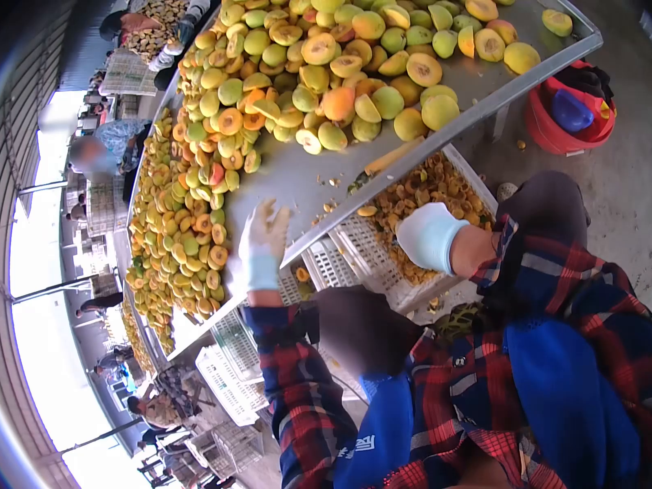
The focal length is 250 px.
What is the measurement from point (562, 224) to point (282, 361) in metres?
0.414

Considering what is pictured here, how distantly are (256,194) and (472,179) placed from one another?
49.9 cm

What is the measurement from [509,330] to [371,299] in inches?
10.85

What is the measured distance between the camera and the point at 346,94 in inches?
13.84

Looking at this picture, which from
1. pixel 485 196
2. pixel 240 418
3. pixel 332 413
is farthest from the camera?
pixel 240 418

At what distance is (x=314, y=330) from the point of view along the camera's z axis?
395 millimetres

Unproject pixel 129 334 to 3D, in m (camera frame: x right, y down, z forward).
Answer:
(-2.407, 1.047, 2.184)

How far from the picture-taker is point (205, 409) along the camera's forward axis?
2.225 meters

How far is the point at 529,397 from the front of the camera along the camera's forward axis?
0.115 metres

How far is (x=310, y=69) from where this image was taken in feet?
1.164

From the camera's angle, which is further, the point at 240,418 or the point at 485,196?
the point at 240,418

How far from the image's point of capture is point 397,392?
10.10 inches

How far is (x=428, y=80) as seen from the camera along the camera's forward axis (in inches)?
12.41

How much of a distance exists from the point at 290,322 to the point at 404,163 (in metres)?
0.287

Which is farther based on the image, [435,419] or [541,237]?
[541,237]

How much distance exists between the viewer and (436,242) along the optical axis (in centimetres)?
27.3

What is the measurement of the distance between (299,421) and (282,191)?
17.93 inches

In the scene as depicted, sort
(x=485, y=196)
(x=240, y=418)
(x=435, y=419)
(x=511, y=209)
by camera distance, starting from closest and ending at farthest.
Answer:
(x=435, y=419) < (x=511, y=209) < (x=485, y=196) < (x=240, y=418)

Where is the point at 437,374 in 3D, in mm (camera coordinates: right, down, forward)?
(119, 141, 224)

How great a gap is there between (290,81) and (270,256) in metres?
0.383

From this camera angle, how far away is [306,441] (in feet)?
0.724

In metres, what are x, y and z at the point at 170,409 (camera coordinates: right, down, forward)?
(-1.547, 1.555, 1.664)

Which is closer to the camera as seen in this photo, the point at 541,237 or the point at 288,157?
the point at 541,237
